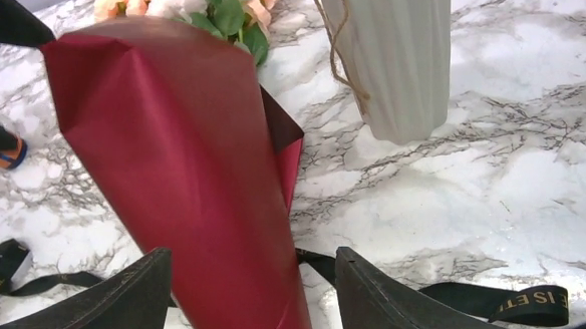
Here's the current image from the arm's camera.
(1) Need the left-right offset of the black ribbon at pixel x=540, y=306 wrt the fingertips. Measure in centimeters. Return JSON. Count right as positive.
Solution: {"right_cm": 19.4}
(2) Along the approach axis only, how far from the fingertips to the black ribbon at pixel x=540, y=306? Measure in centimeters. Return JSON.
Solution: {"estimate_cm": 3.7}
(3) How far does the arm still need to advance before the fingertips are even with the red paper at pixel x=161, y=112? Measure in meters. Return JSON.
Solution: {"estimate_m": 0.147}
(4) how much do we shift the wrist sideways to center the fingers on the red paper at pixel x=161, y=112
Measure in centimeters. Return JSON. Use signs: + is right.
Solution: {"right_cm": -6.7}
